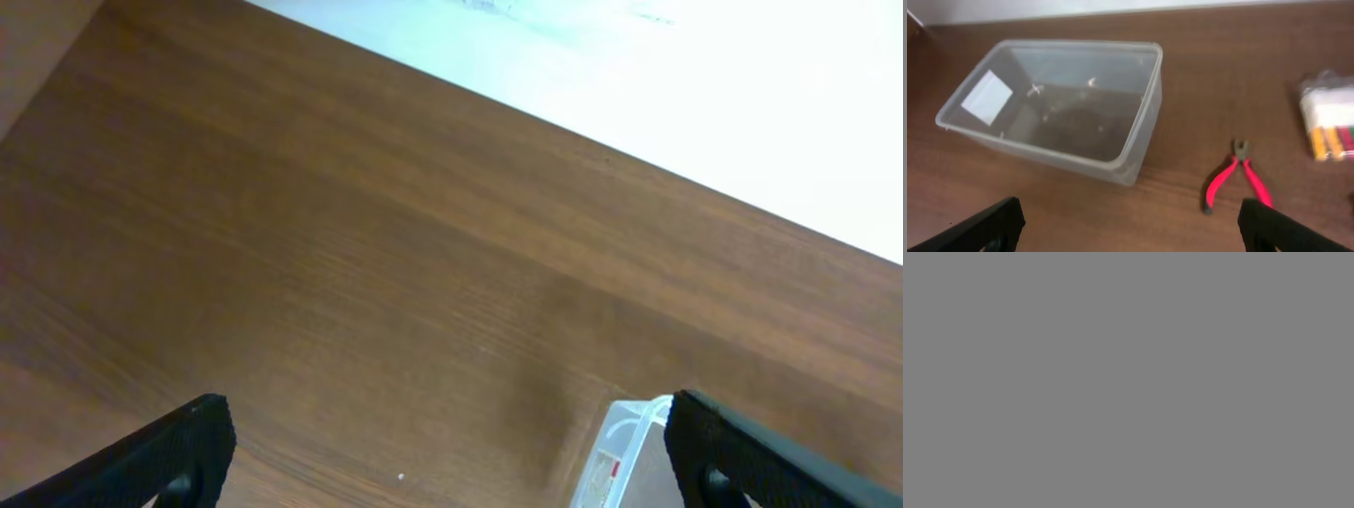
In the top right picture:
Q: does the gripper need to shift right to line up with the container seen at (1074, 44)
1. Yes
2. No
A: 2
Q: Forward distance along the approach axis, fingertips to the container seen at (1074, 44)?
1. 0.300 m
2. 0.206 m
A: 1
